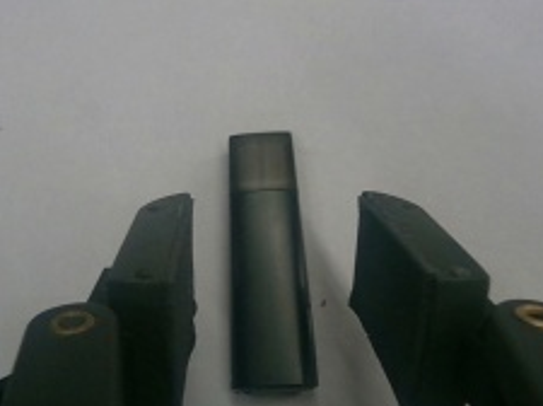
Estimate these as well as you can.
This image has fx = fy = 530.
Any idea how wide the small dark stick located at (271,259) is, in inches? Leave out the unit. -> 0.6
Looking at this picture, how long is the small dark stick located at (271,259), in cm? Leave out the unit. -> 6.0
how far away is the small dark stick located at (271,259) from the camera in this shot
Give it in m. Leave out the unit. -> 0.116
